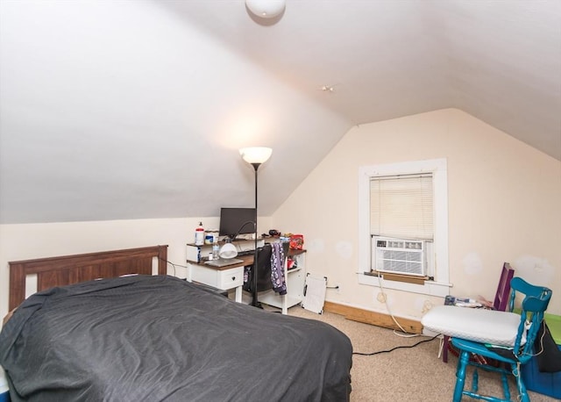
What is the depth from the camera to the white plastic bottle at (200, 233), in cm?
307.2
